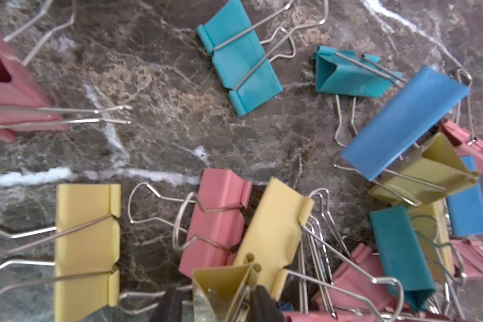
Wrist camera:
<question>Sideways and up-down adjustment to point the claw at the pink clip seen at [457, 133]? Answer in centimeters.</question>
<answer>right 19.3 centimetres / up 2.7 centimetres</answer>
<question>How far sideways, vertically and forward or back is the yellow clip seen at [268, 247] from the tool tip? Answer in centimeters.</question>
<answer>right 2.7 centimetres / up 0.1 centimetres / forward 2.7 centimetres</answer>
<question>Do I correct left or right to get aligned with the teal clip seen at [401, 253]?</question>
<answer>right</answer>
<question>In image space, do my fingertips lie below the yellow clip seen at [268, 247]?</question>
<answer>yes</answer>
